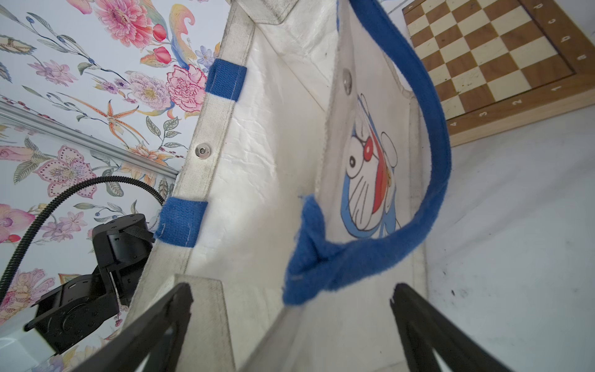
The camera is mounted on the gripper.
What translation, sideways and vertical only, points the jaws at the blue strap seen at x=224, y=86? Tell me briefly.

About 0.073 meters to the left and 0.071 meters up.

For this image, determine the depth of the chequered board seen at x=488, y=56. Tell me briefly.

Roughly 0.235 meters from the viewpoint.

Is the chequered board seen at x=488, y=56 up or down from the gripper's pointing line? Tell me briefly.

Move the gripper up.

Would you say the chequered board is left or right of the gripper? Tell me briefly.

I'm going with right.

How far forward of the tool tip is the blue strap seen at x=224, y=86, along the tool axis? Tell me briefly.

The blue strap seen at x=224, y=86: 0.177 meters.

